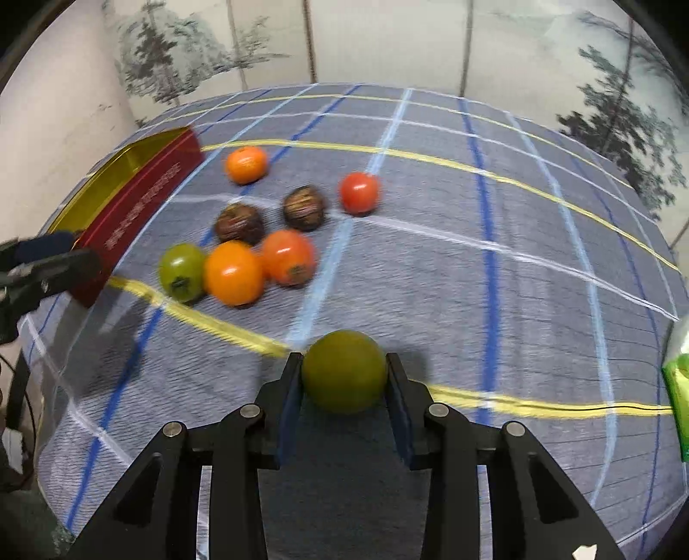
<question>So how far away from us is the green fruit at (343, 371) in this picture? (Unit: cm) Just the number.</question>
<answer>9.4</answer>
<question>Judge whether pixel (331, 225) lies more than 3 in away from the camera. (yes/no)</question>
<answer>yes</answer>
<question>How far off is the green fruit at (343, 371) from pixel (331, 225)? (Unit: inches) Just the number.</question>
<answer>4.7</answer>
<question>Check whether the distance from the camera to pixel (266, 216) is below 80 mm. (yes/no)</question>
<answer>no</answer>
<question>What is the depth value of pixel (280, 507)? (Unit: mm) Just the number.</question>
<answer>92</answer>
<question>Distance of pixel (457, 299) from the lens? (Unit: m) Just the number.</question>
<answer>0.148</answer>
